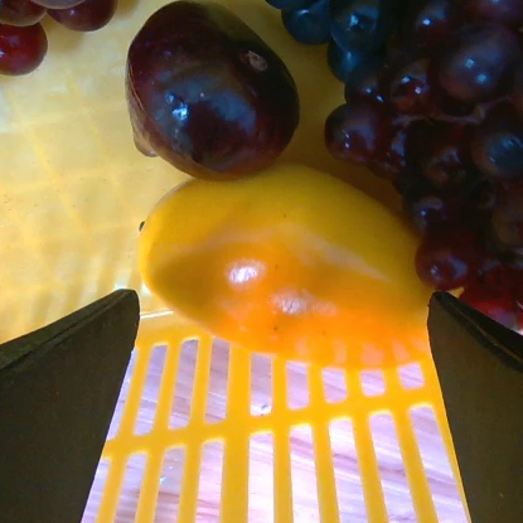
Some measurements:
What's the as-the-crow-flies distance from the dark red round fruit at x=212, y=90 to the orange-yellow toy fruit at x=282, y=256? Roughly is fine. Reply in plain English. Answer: About 51 mm apart.
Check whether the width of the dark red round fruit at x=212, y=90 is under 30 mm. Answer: No.
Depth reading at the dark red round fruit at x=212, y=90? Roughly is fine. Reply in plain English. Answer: About 123 mm from the camera.
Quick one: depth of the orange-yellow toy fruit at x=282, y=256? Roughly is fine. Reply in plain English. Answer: Depth: 145 mm.
